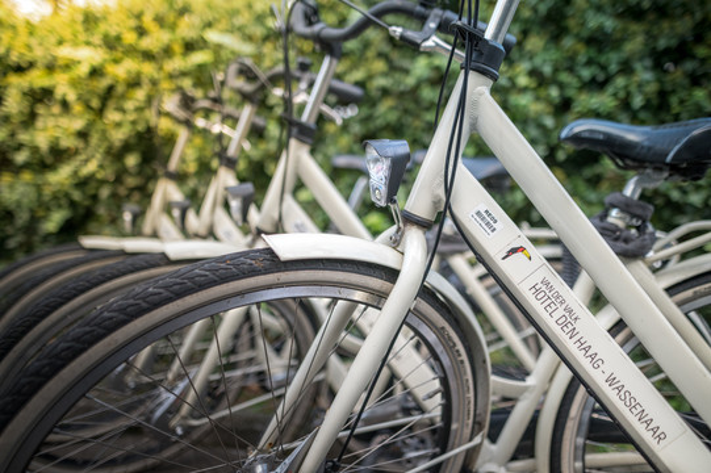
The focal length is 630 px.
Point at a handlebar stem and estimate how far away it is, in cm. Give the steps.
Location: (320, 90)
Opposite edges: (306, 122), (331, 55)
Span in pixels = sqrt((331 - 306)^2 + (122 - 55)^2) = 72 px
True span: about 11.4 cm
Depth = focal length * true span / span in pixels = 630 * 11.4 / 72 = 99.8 cm
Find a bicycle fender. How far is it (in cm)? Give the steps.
Location: (393, 260)
Opposite edges: (275, 234), (490, 365)
Span in pixels = sqrt((490 - 275)^2 + (365 - 234)^2) = 252 px
True span: about 27.3 cm
Depth = focal length * true span / span in pixels = 630 * 27.3 / 252 = 68.2 cm
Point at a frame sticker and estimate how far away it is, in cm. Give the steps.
Location: (597, 354)
Opposite edges: (530, 275), (670, 442)
Span in pixels = sqrt((670 - 530)^2 + (442 - 275)^2) = 218 px
True span: about 24.0 cm
Depth = focal length * true span / span in pixels = 630 * 24.0 / 218 = 69.4 cm
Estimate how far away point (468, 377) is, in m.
0.76
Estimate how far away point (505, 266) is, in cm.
68.9
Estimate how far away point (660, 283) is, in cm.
80.6
